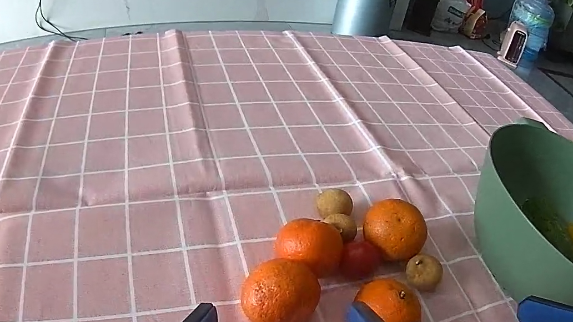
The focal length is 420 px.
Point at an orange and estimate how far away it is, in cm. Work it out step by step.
Pixel: (280, 294)
Opposite edges: (250, 273), (310, 316)
Span in the image = √((310 - 250)² + (316 - 273)²) = 74 px
Physical span ≈ 4.3 cm
Depth = focal length × physical span / span in the image = 420 × 4.3 / 74 = 24.4 cm
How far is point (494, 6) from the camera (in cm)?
223.1
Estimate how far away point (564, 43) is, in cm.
223.1
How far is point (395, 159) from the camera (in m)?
0.39
